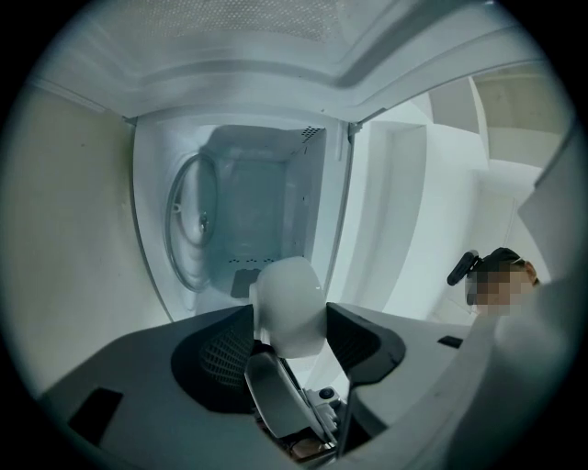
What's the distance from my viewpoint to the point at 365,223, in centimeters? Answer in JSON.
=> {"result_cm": 53.4}
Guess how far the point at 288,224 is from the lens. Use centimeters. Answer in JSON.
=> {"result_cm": 36.3}
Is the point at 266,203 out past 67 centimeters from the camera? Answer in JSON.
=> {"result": false}
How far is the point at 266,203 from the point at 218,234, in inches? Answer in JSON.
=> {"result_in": 6.1}
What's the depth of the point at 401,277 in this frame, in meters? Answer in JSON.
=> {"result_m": 0.489}
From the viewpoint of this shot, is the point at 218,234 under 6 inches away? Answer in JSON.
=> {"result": false}
